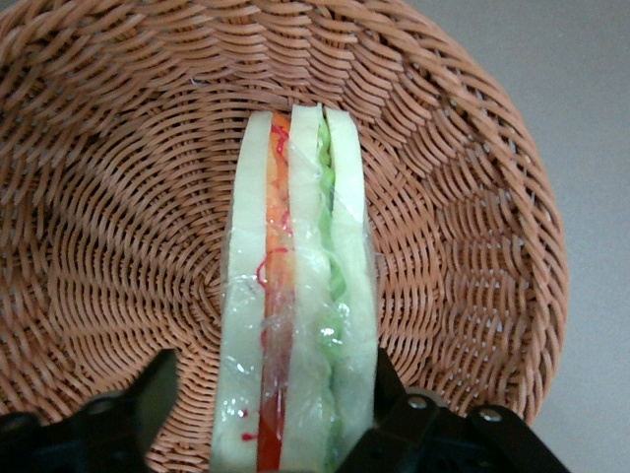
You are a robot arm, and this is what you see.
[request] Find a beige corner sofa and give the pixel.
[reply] I don't see a beige corner sofa.
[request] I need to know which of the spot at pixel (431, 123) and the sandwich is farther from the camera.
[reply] The spot at pixel (431, 123).
